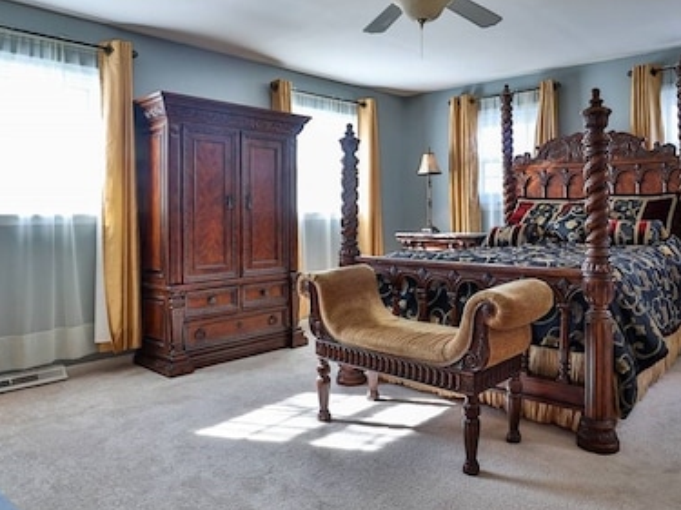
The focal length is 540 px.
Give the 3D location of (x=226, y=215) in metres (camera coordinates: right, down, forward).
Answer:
(-0.87, -0.33, 4.37)

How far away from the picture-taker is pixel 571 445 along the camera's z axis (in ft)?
8.24

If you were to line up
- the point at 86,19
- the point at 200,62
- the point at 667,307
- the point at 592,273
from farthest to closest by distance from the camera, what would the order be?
the point at 200,62 > the point at 86,19 > the point at 667,307 > the point at 592,273

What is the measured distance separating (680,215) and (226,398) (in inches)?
146

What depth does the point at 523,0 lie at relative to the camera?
3.31m

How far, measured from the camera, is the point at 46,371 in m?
3.99

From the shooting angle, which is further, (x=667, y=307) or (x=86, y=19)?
(x=86, y=19)

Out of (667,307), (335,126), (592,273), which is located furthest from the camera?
(335,126)

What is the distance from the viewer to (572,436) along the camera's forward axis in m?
2.60

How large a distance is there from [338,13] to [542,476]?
121 inches

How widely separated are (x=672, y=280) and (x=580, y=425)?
1.70 meters

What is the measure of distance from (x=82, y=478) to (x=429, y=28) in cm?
352

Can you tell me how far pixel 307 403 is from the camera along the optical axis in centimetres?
331

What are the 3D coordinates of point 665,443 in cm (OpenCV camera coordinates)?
(153, 89, 247)

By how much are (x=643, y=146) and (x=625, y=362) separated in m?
2.64

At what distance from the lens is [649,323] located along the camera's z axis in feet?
9.01

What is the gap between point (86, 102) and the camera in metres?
4.04

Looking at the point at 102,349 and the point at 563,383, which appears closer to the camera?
the point at 563,383

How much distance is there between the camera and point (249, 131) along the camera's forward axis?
14.7 feet

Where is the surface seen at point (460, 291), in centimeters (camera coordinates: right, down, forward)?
(69, 20, 303)

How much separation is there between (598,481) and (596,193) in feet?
4.09

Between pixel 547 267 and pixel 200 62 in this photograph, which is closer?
pixel 547 267

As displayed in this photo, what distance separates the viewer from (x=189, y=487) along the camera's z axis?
7.92 feet
